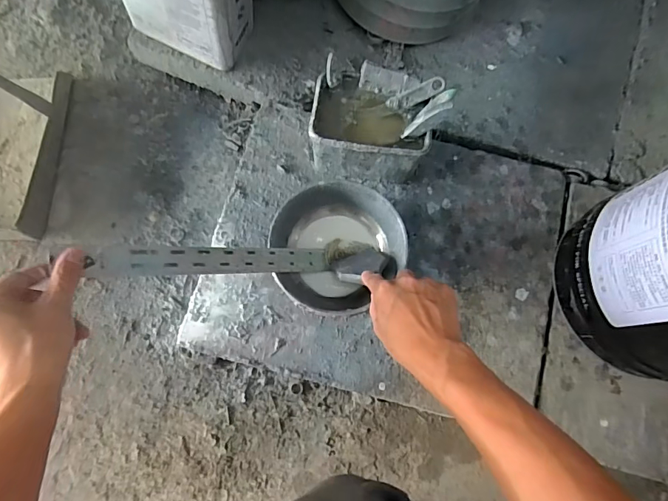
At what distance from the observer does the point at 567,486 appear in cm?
28.3

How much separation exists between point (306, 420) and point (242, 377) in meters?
0.11

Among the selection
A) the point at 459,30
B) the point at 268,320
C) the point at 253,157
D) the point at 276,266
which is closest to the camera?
the point at 276,266

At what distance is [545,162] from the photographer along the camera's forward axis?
66.3 centimetres

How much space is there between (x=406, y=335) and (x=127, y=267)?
279 millimetres

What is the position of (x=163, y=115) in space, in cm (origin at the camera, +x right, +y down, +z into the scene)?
(-28.3, -22.4, 70.9)

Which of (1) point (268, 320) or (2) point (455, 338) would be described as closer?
(2) point (455, 338)

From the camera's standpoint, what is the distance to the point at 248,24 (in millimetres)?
642

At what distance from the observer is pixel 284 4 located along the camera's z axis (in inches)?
27.40

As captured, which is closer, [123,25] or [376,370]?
[376,370]

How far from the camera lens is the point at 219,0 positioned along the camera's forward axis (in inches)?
20.19

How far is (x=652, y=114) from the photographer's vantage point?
66.1cm

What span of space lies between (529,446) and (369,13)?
62.1cm

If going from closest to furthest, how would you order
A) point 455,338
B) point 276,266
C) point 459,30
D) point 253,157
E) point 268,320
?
point 455,338 → point 276,266 → point 268,320 → point 253,157 → point 459,30

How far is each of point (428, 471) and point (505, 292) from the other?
27.5cm

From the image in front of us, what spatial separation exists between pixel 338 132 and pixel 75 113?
45.6 cm

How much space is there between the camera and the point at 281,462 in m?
0.61

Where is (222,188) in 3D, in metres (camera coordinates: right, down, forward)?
(-0.183, -0.100, 0.694)

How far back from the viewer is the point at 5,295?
1.057 feet

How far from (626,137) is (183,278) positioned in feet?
2.38

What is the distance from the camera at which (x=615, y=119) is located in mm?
669

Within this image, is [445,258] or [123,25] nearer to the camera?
[445,258]

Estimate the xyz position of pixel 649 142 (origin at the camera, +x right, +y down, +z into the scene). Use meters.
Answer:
(0.486, -0.167, 0.652)
